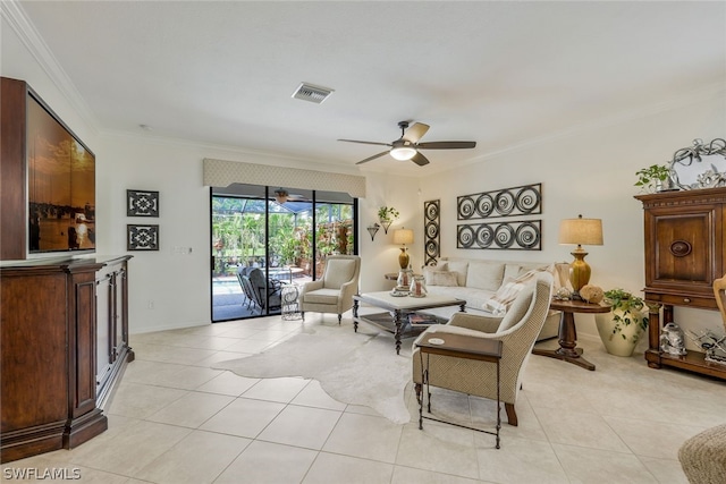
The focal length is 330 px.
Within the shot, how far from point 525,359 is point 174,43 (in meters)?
3.34

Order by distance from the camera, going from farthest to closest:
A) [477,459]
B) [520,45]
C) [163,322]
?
[163,322] → [520,45] → [477,459]

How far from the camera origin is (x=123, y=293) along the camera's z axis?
346 cm

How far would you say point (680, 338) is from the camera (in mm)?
3129

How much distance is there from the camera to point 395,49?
2.48 meters

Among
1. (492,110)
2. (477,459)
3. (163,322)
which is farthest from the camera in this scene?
(163,322)

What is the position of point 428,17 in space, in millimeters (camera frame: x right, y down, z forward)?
(418, -1440, 2137)

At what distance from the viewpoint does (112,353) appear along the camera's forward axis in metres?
2.91

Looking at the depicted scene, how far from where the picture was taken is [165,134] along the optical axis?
448 cm

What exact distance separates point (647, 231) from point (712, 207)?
49 cm

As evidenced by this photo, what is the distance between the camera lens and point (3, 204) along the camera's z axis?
186 cm

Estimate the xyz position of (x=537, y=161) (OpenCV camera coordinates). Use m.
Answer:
(2.50, -1.16, 4.79)

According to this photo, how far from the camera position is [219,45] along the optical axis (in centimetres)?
245

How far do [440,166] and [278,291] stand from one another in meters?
3.75

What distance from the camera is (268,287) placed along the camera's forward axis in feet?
18.3

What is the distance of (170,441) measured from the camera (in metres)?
2.09

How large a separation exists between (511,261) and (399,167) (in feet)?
8.66

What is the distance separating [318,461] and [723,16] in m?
3.77

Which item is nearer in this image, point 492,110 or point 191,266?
point 492,110

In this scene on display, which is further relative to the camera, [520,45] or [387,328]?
[387,328]

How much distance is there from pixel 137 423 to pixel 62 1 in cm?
273

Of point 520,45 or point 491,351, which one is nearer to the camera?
point 491,351

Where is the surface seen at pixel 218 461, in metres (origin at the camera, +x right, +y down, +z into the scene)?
(-0.82, 1.25, 1.90)
